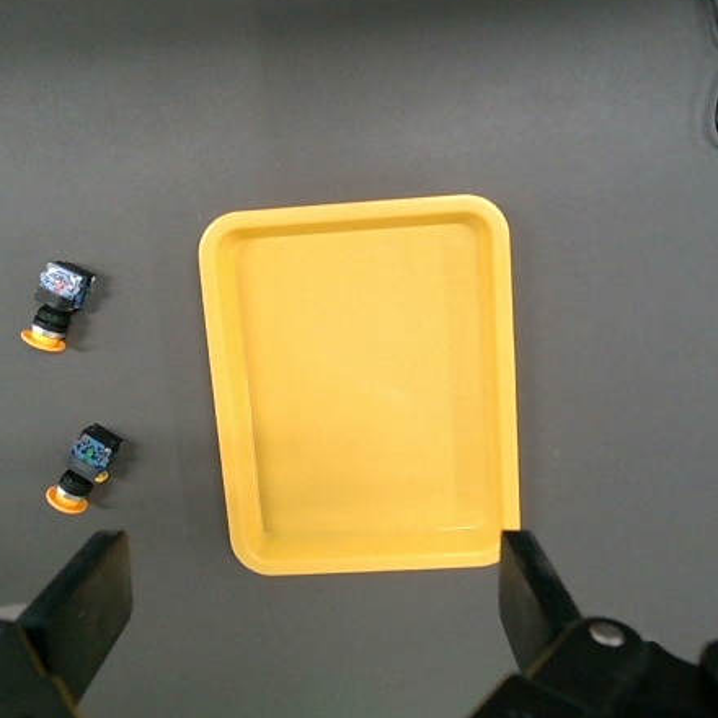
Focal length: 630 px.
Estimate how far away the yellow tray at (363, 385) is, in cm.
56.9
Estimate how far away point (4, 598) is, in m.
0.642
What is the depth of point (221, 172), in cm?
56.3
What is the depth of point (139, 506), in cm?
61.7
